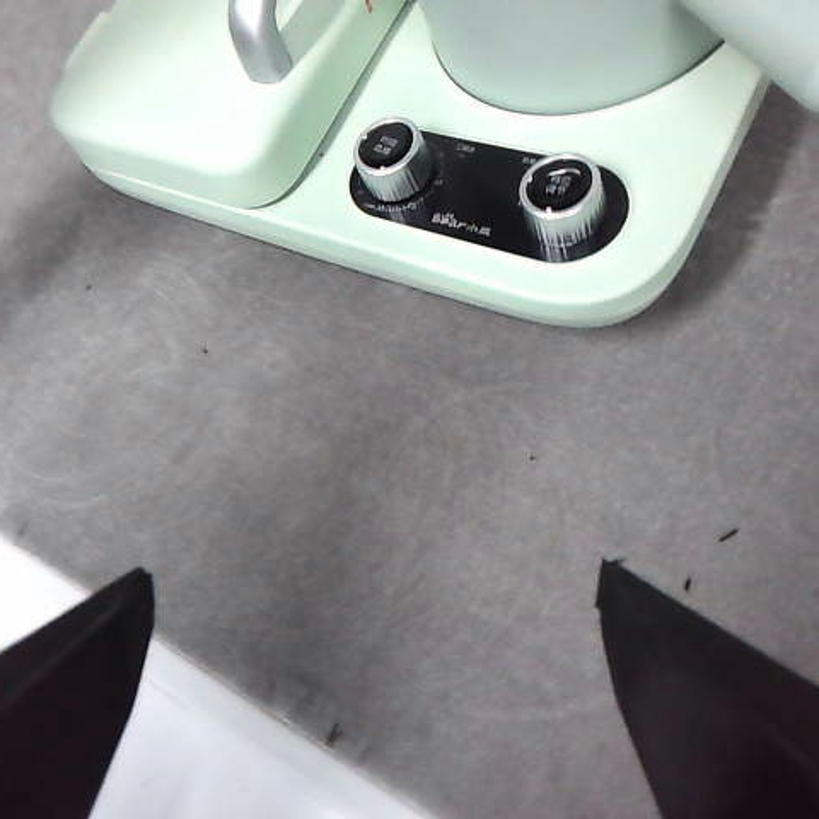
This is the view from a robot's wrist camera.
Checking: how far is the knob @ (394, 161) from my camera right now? I'd say 0.352 metres.
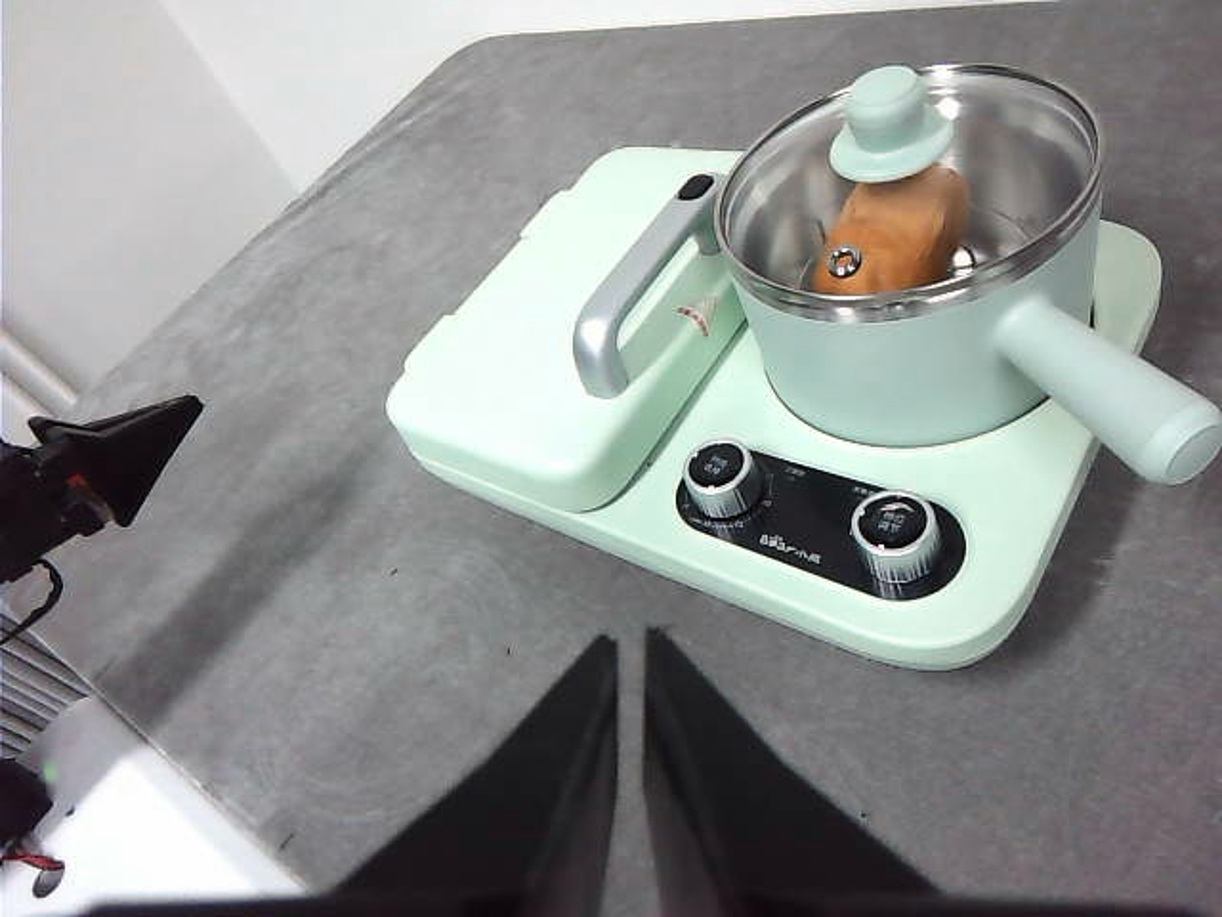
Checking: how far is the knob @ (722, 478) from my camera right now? I'd say 0.391 metres.
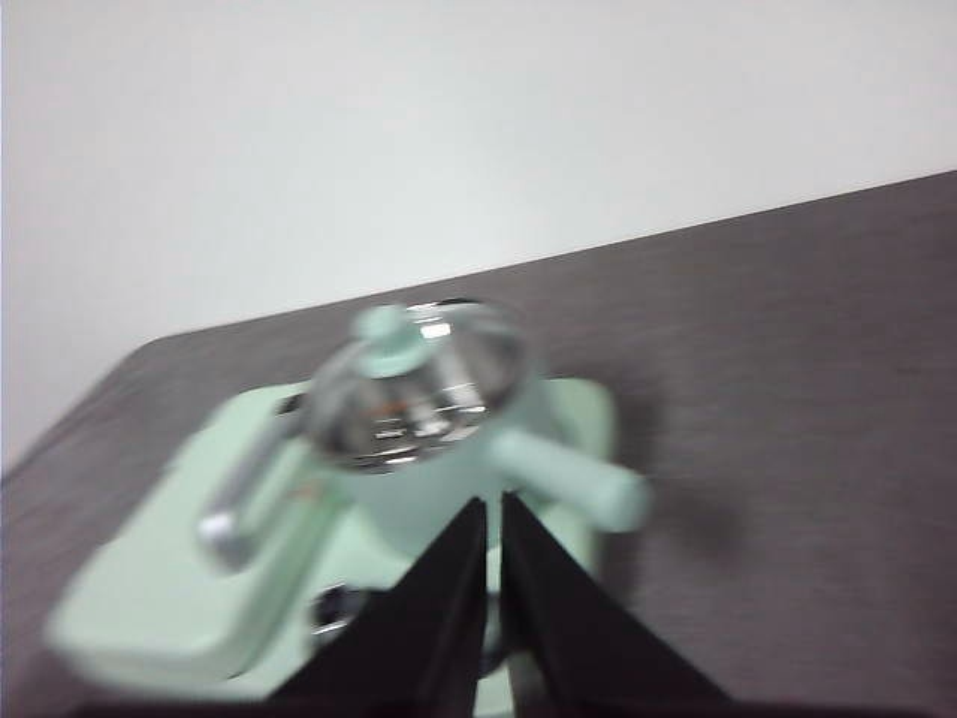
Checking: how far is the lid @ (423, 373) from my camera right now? I'd say 0.409 metres.
